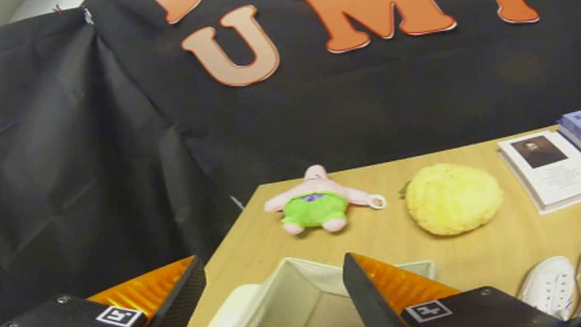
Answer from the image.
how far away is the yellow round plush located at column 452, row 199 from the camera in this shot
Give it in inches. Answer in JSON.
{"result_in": 14.1}
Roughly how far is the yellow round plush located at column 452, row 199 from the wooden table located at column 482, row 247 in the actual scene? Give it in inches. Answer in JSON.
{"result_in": 4.5}
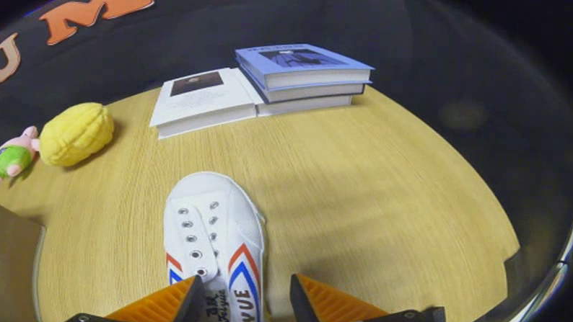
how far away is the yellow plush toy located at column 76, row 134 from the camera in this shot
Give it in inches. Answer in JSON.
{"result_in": 10.2}
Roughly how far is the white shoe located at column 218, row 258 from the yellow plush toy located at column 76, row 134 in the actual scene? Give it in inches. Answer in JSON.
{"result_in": 12.7}
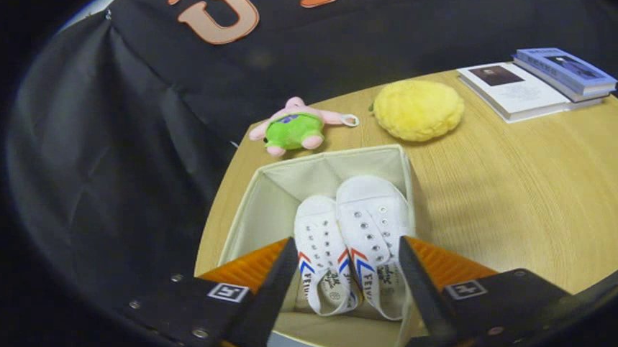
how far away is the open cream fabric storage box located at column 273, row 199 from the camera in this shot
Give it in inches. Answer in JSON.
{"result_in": 12.4}
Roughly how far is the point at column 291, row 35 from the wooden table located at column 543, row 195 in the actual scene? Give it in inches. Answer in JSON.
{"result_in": 30.7}
